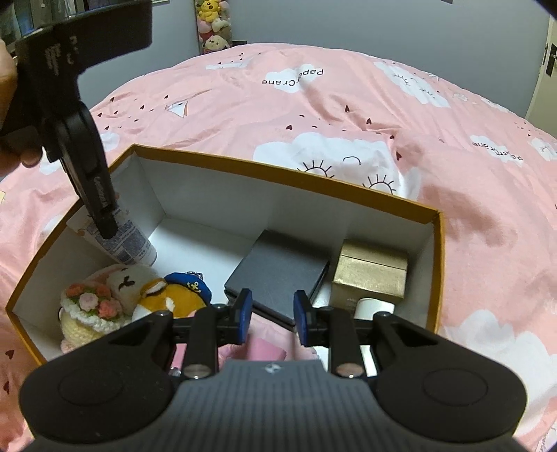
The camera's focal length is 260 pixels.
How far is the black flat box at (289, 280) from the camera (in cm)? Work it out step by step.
Actual size: about 7.3 cm
Edges: (245, 256), (316, 295)
Size in pixels = sqrt((316 - 245)^2 + (295 - 256)^2) = 81 px
Depth = focal length * actual size / size in pixels = 260 * 7.3 / 81 = 23.4 cm
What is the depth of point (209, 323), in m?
0.08
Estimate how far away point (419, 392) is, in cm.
4.5
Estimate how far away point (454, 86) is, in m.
0.71
